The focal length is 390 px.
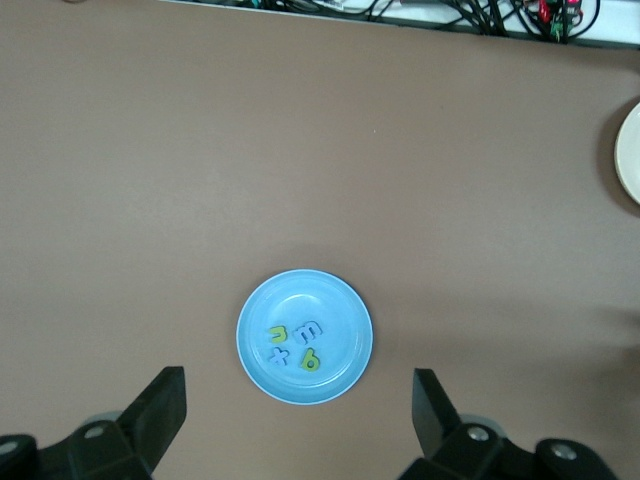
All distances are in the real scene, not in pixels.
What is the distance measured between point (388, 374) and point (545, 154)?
0.417 meters

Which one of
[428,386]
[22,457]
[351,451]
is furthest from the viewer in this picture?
[351,451]

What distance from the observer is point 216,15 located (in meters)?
0.599

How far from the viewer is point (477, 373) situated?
59.1 centimetres

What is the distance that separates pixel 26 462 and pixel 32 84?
69.7 cm

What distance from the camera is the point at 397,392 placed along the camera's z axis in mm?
591

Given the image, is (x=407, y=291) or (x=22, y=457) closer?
(x=22, y=457)

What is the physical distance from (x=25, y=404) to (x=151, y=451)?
0.645m

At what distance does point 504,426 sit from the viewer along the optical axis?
590 mm

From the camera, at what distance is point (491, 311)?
59.2 centimetres

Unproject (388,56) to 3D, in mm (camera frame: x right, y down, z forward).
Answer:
(101, -292, 599)

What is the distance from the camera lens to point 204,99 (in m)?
0.598

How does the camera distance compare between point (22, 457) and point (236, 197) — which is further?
point (236, 197)

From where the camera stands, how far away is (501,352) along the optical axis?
591 millimetres

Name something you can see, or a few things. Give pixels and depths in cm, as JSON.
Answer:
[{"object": "blue plate", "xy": [258, 361], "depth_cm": 58.4}]

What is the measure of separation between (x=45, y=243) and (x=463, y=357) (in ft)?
2.191

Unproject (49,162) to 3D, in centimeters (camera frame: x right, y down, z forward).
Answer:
(-42.5, -12.7, 59.6)

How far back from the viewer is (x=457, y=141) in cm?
59.6
